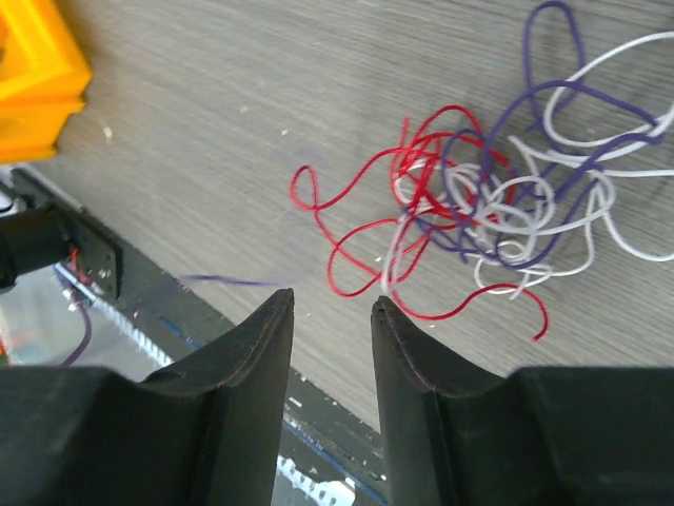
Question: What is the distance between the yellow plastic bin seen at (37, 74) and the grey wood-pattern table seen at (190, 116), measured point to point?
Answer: roughly 11.9 centimetres

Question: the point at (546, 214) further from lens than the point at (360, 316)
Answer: nope

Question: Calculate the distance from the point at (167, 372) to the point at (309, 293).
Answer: roughly 21.0 centimetres

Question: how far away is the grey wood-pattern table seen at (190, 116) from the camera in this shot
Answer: roughly 28.9 centimetres

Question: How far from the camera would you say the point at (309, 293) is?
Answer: roughly 28.5 centimetres

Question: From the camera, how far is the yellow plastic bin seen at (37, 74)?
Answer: roughly 29.6 centimetres

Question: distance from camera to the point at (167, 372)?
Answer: roughly 7.5 centimetres

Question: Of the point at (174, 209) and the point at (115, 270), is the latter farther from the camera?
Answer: yep

